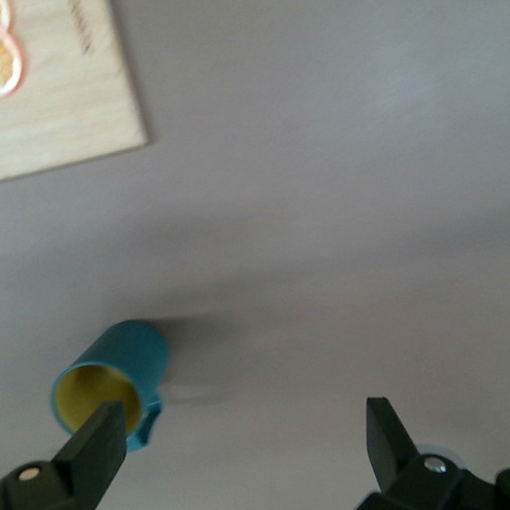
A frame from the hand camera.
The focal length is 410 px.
Determine whether the cup is positioned to the right of the gripper in the frame.
A) Yes B) No
-> B) No
what is distance of the cup to the camera
A) 21.1 centimeters B) 34.3 centimeters C) 55.8 centimeters
-> B) 34.3 centimeters
